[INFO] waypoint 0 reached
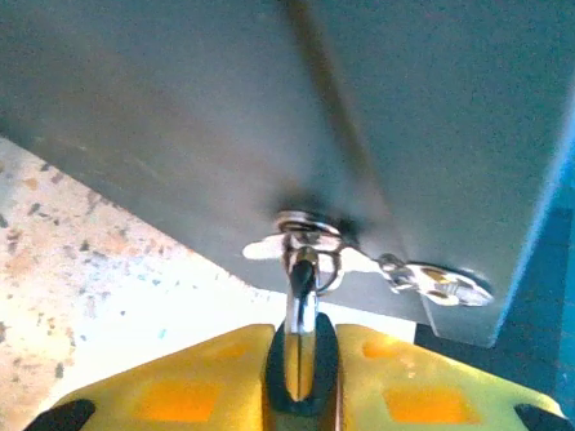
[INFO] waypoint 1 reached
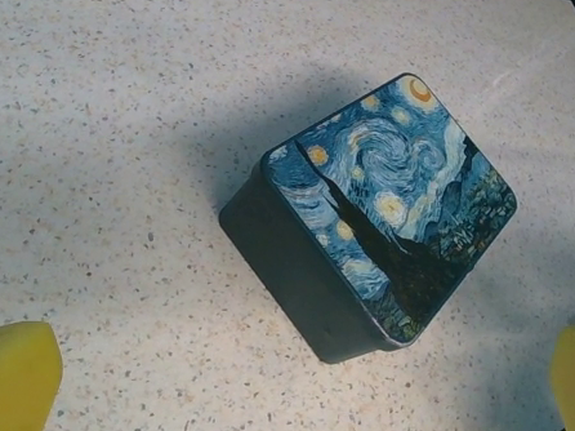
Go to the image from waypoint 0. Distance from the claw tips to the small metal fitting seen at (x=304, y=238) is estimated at 26 mm.
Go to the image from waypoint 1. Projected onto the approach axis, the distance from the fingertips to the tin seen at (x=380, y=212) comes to 185 mm.
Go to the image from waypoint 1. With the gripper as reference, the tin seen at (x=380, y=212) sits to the right.
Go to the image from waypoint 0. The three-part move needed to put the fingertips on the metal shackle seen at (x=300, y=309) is 0 mm left, 19 mm up and 10 mm back.
